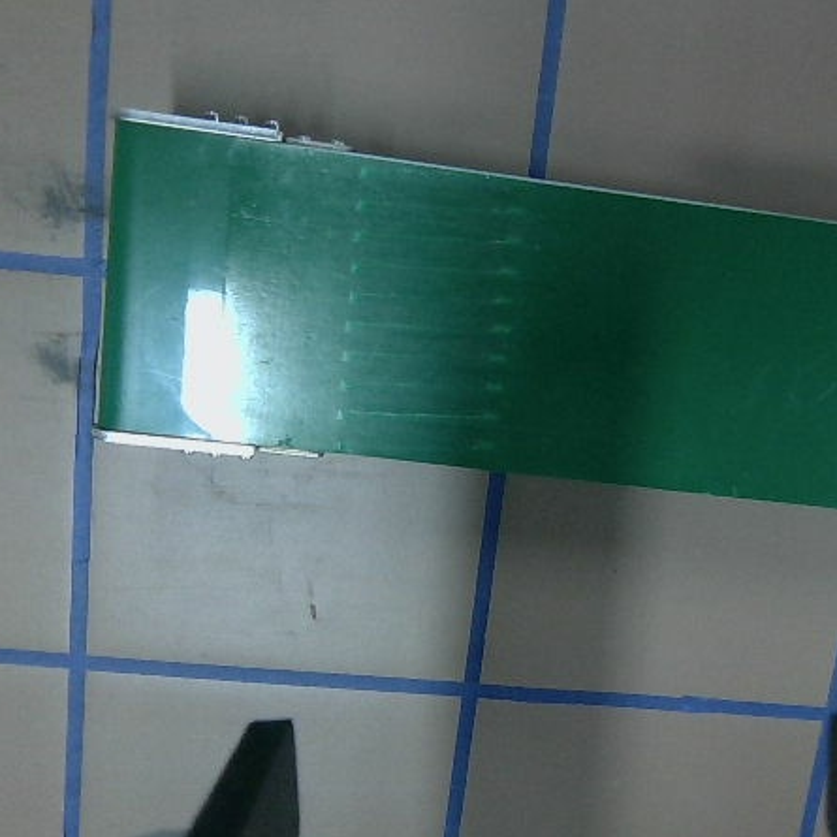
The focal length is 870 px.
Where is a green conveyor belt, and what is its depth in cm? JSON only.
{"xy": [307, 298], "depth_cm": 43.7}
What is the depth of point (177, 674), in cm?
53.8
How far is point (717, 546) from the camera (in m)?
0.55
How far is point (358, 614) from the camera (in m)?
0.54
